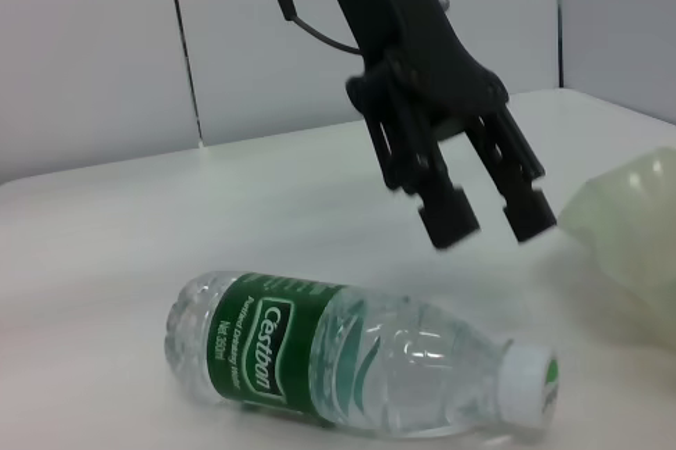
The range from the camera to the bottle is 13.9 in.
The longest side of the bottle is approximately 7.1 in.
For the bottle, the width is 2.4 in.
